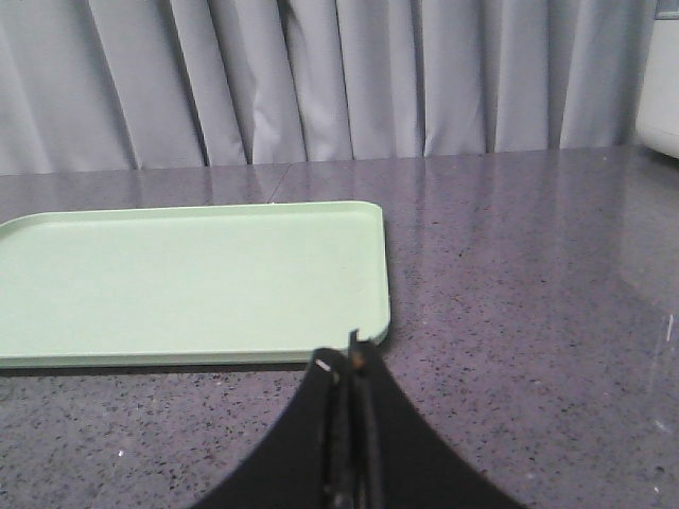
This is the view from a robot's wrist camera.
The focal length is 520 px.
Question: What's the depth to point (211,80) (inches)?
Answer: about 28.9 inches

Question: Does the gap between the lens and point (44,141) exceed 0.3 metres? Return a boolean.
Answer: true

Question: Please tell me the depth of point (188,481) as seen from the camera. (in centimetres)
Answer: about 22.1 centimetres

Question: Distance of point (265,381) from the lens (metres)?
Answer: about 0.281 metres

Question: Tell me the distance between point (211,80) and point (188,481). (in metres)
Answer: about 0.618 metres

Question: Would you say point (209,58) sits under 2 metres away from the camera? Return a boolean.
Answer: true

